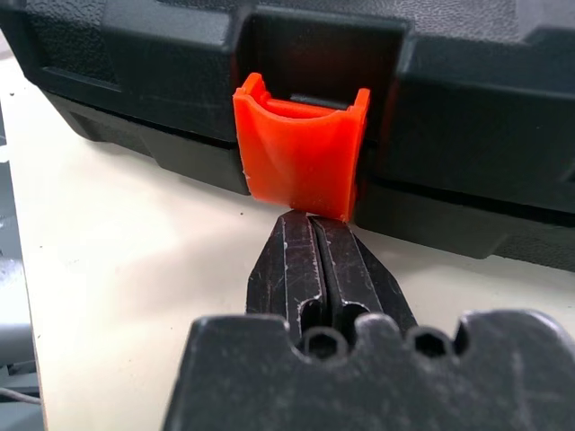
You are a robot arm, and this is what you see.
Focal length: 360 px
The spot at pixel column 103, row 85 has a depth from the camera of nine centimetres.
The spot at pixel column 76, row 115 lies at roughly thirteen centimetres from the camera.
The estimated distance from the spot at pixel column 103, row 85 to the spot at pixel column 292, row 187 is six centimetres.
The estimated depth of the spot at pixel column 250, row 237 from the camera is eleven centimetres.
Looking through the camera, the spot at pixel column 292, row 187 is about eight centimetres away.
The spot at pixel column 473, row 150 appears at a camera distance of seven centimetres.
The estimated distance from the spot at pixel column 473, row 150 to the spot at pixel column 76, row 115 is thirteen centimetres.
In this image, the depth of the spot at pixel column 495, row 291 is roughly nine centimetres.
